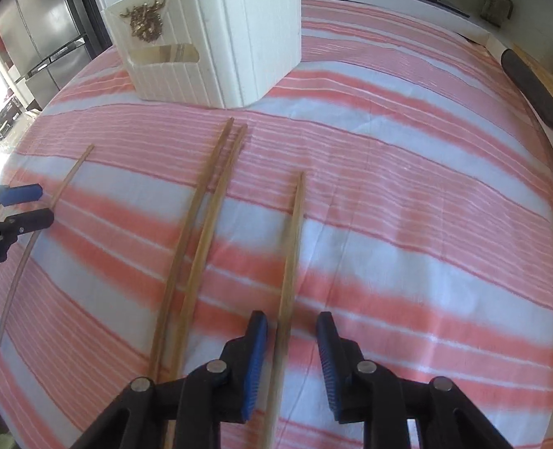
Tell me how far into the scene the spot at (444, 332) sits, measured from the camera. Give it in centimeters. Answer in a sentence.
From where the picture was taken, the spot at (444, 332) is about 10.8 cm away.
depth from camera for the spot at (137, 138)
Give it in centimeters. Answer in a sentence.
Along the camera's viewing axis, the spot at (137, 138) is 19.7 cm out.
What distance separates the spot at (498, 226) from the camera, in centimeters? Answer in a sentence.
Along the camera's viewing axis, the spot at (498, 226) is 13.3 cm out.
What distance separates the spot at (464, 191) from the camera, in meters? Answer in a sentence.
The camera is separated from the spot at (464, 191) by 0.147 m.
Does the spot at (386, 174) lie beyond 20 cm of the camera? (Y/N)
N.
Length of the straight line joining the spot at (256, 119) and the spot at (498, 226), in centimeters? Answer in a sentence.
The actual distance between the spot at (256, 119) and the spot at (498, 226) is close to 20.3 cm.
